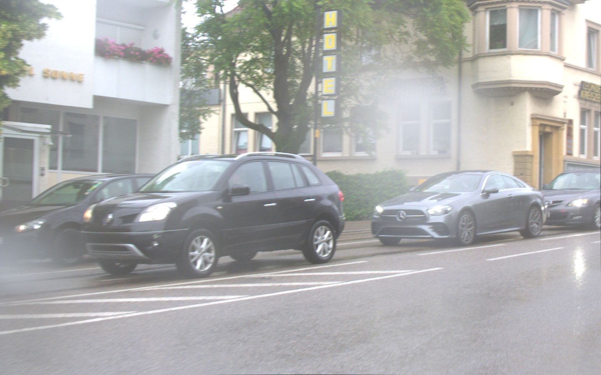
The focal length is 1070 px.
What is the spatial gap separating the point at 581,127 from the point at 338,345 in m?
34.1

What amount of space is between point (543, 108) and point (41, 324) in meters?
31.1

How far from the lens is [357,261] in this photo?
16.0 metres

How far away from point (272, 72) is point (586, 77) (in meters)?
12.2

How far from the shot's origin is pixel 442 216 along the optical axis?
19611 mm

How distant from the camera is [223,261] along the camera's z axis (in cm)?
1449

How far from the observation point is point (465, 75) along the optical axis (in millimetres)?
40040

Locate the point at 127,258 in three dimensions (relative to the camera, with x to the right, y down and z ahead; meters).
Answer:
(-2.28, 1.00, 14.30)

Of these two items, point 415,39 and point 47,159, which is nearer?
point 47,159

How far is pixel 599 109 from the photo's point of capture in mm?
42375

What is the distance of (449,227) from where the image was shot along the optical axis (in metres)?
19.6

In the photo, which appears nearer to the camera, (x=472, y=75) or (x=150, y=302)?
(x=150, y=302)

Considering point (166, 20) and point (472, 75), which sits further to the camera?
point (472, 75)

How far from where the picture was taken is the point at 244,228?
14.6 m

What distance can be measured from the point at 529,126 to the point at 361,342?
100 ft

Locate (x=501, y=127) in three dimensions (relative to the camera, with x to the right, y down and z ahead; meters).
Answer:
(7.37, -2.05, 38.95)

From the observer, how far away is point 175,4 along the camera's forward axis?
1309 inches

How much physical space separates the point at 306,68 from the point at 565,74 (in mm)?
9317

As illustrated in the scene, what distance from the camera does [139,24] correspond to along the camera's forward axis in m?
33.4

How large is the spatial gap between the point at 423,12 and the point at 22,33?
54.6ft

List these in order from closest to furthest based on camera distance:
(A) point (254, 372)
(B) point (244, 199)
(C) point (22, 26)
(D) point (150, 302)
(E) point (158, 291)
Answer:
(A) point (254, 372) → (D) point (150, 302) → (E) point (158, 291) → (B) point (244, 199) → (C) point (22, 26)

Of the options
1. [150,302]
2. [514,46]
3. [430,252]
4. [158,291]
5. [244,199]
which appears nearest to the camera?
[150,302]

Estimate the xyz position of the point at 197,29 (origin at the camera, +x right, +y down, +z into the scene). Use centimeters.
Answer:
(-360, -547, 3820)
